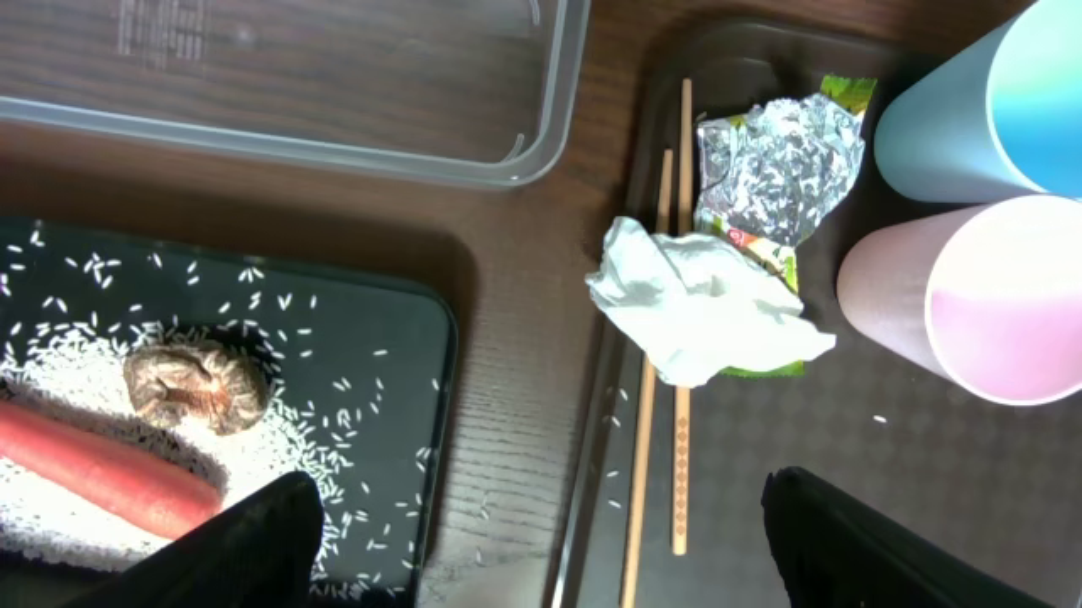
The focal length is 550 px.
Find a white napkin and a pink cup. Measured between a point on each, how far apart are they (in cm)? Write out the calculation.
White napkin: at (707, 313), depth: about 24.5 cm
Pink cup: at (959, 281), depth: about 23.8 cm
Gap across the image: about 11.0 cm
Depth gap = 24.5 - 23.8 = 0.7 cm
Straight-line distance = sqrt(gap across the image^2 + depth gap^2) = sqrt(11.0^2 + 0.7^2) = 11.0 cm
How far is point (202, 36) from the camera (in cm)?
26.4
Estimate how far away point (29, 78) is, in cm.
26.5
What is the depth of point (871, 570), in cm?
6.7
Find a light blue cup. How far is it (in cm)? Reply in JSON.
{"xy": [978, 132], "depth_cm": 19.7}
